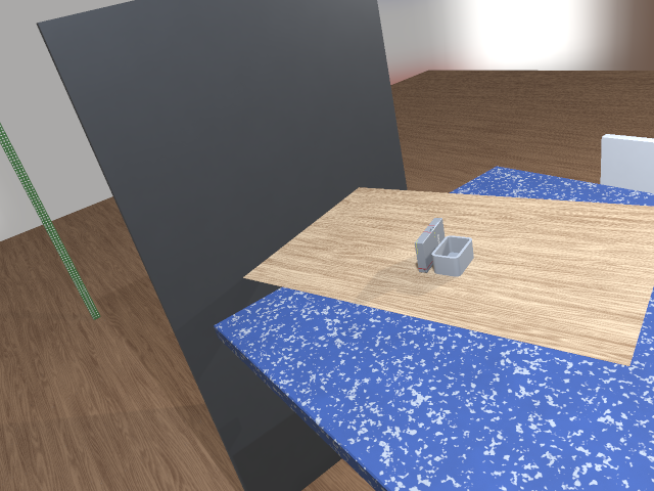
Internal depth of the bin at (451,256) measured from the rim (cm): 3.1 cm
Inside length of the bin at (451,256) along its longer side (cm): 6.2 cm
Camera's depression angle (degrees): 27 deg
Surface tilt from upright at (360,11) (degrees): 0 deg
